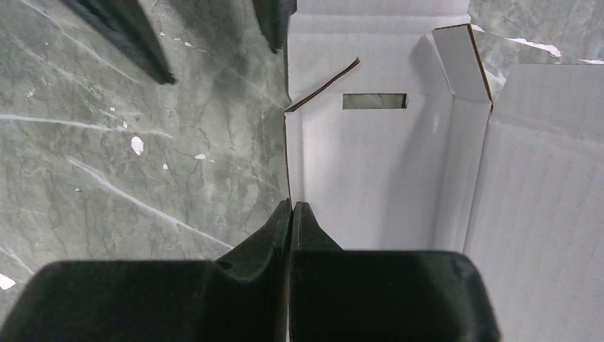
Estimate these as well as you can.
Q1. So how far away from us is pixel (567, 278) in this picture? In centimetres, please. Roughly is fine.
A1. roughly 10 cm

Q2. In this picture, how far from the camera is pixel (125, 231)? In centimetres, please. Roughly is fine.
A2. roughly 16 cm

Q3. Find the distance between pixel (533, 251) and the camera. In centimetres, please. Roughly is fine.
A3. roughly 11 cm

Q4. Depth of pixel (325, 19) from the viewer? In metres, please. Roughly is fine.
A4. roughly 0.13 m

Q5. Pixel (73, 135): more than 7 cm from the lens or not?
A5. yes

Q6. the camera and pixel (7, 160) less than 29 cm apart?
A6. yes

